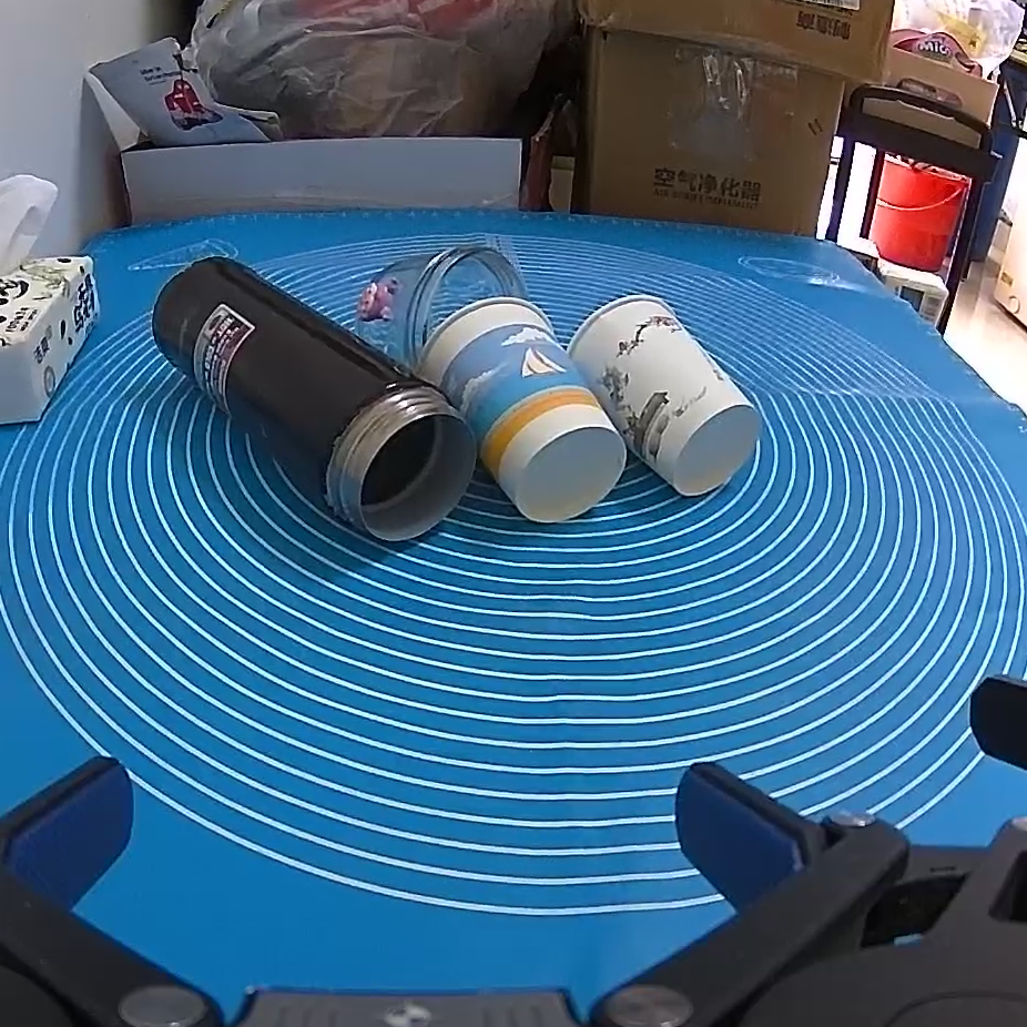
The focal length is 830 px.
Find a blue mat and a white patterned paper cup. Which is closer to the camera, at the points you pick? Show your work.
Blue mat: at (518, 690), depth ≈ 26.9 cm
White patterned paper cup: at (668, 407), depth ≈ 32.6 cm
Comparison: 26.9 < 32.6
Answer: blue mat
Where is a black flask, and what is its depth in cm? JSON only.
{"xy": [313, 390], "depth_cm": 31.0}
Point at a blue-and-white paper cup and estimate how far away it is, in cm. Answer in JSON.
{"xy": [524, 424], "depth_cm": 31.0}
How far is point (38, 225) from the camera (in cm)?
43.0
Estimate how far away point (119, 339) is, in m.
0.473
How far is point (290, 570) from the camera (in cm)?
31.4
